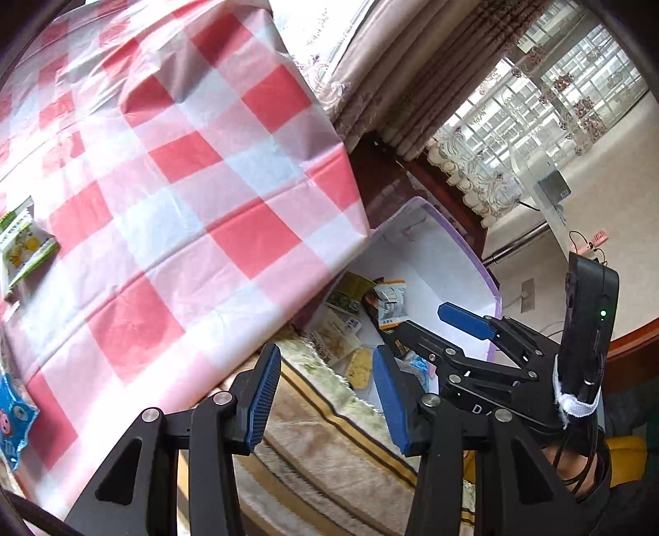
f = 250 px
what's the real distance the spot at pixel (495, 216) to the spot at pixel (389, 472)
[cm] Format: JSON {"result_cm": 182.2}
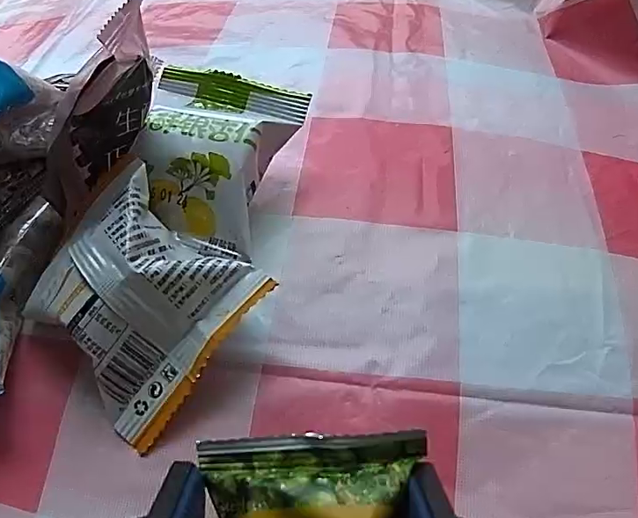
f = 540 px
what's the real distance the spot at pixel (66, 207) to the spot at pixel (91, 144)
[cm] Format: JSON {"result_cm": 2.7}
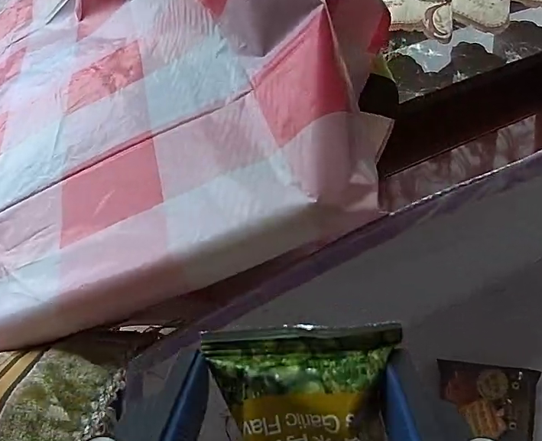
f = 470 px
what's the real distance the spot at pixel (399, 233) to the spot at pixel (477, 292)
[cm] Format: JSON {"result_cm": 11.4}
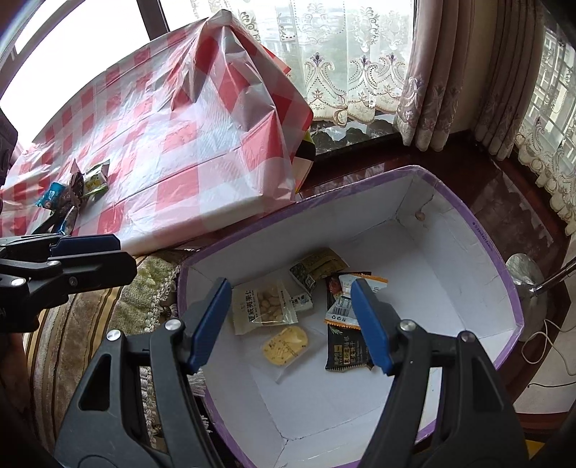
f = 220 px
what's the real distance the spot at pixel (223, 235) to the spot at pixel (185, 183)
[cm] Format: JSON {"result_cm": 7.4}
